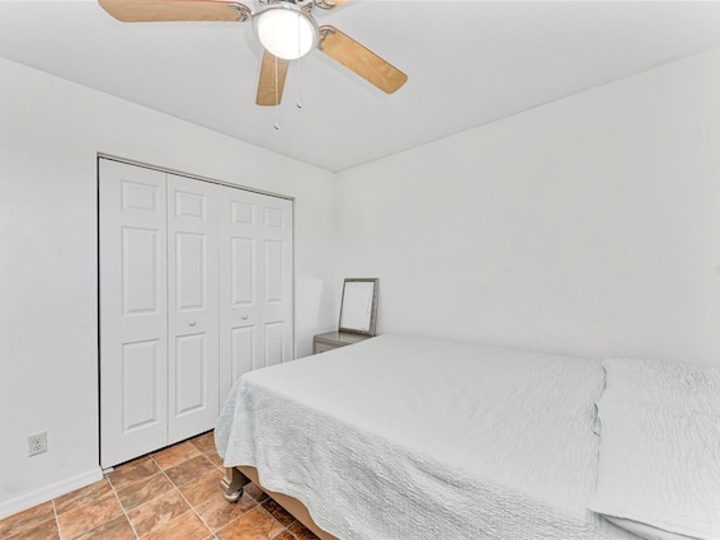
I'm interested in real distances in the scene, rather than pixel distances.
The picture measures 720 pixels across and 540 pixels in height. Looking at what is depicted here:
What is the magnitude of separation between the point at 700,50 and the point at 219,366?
11.9 ft

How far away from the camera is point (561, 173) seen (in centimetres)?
216

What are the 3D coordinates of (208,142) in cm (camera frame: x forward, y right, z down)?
(249, -120, -100)

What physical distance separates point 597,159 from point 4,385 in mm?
3639

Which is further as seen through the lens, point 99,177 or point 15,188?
point 99,177

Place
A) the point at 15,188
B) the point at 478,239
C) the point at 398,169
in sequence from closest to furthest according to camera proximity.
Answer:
the point at 15,188, the point at 478,239, the point at 398,169

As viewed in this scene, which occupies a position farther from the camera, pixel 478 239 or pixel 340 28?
pixel 478 239

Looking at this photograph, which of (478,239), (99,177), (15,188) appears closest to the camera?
(15,188)

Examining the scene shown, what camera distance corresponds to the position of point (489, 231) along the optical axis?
246 centimetres

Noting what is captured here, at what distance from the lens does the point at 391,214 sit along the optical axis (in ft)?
10.1

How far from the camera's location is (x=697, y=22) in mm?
1532

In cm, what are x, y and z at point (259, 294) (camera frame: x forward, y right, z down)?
(286, -91, 22)

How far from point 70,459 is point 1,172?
1.66 m

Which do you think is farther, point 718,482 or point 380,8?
point 380,8

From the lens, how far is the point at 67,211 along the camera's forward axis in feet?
6.10

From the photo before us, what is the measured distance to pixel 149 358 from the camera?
2.18m

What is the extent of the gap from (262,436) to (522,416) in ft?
3.82

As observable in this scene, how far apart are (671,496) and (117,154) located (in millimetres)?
2924

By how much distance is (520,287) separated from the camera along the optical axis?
7.60 feet

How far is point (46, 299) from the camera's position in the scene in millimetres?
1777

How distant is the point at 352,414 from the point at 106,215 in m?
1.99

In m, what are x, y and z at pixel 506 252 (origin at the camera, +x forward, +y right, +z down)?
(2.38, 1.08, -0.13)

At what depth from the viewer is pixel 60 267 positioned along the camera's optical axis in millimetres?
1825
